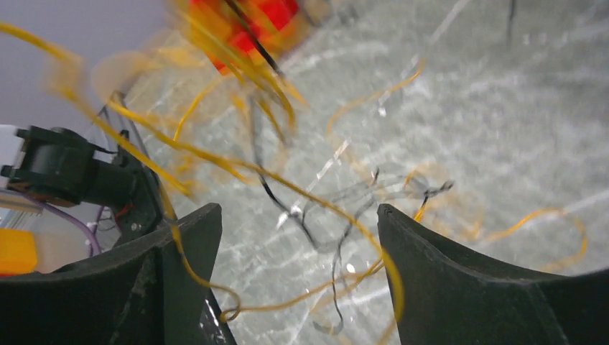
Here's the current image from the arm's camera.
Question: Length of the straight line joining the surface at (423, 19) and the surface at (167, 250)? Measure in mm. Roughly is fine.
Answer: 308 mm

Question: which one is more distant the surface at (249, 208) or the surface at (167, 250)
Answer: the surface at (249, 208)

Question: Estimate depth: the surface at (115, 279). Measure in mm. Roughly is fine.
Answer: 69 mm

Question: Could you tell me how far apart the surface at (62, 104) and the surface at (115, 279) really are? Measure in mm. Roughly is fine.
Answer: 726 mm

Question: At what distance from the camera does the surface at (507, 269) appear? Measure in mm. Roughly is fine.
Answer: 71 mm

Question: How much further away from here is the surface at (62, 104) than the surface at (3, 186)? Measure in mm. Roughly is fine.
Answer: 259 mm

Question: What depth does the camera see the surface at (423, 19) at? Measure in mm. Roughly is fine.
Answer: 299 mm

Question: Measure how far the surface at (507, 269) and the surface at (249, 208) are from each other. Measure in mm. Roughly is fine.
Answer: 294 mm

